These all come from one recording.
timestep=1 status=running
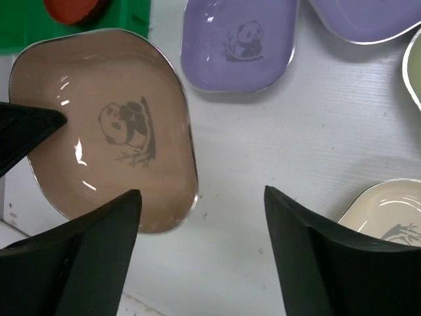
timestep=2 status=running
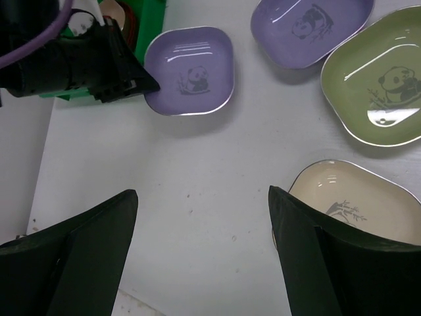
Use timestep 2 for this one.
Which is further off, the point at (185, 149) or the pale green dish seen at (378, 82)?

The point at (185, 149).

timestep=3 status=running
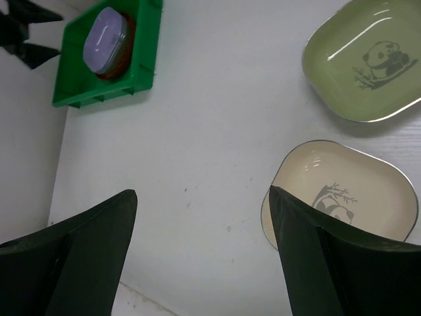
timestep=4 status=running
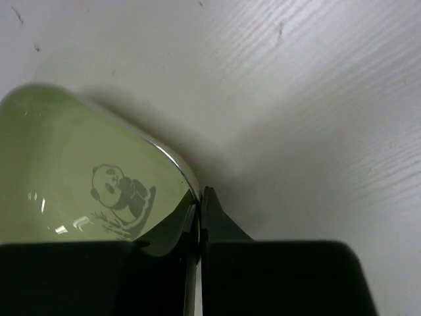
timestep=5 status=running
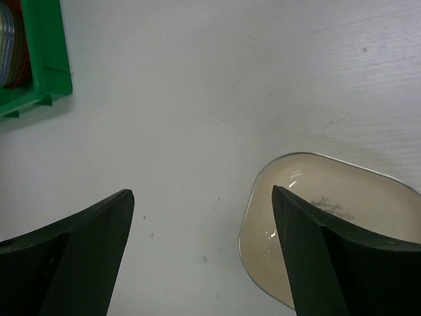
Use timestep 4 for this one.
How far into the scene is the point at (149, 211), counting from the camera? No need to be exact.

~167mm.

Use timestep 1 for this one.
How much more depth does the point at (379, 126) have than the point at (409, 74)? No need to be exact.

~38mm.

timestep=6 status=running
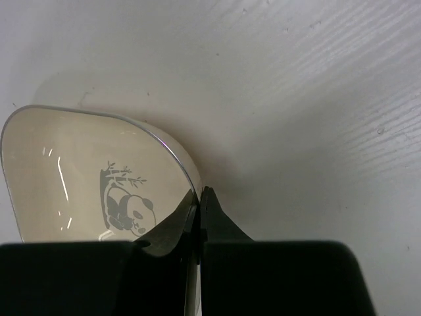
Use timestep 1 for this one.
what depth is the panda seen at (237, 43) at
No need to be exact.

~332mm.

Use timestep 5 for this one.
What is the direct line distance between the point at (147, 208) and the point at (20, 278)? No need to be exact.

~309mm.

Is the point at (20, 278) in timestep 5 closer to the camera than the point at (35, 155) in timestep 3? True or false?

True.

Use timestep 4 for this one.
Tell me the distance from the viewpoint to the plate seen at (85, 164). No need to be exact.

~171mm.

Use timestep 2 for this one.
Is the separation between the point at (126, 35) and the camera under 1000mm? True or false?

True.

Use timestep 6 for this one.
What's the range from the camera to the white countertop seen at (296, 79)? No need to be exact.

~118mm.

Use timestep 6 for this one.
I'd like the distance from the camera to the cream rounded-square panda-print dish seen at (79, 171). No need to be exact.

~182mm.

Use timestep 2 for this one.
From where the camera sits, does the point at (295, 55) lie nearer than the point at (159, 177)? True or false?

True.

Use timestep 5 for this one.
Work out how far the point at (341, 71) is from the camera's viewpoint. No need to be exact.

~227mm.

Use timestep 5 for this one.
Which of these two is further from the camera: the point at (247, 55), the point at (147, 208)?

The point at (147, 208).

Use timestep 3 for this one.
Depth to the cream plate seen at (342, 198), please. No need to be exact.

~303mm.

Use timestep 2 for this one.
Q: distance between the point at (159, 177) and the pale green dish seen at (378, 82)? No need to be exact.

~372mm.

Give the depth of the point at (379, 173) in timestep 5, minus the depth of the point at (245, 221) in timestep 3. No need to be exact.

-157mm.

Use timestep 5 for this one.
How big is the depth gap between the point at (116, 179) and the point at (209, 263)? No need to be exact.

~71mm.

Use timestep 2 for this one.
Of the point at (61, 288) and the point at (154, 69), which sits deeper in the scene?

The point at (154, 69).

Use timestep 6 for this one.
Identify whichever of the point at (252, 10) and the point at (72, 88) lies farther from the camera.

The point at (72, 88).

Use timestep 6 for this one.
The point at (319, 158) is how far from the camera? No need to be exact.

~129mm.

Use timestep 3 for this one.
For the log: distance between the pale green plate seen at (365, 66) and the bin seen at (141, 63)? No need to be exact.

~395mm.

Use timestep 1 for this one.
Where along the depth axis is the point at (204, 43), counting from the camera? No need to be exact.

~349mm.

